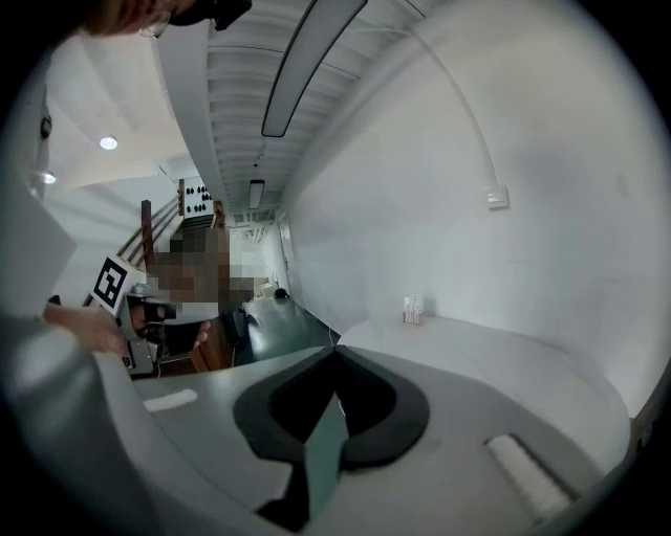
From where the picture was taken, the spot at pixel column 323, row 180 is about 1.60 m away.
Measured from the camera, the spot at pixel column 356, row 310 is 1.51 m away.
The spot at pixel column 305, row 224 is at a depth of 2.26 m.
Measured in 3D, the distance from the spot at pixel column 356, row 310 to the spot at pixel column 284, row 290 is 3.51 m.
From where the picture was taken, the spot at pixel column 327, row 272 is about 1.93 m away.
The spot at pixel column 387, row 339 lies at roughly 0.68 m from the camera.
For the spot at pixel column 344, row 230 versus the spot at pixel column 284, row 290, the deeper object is the spot at pixel column 284, row 290.
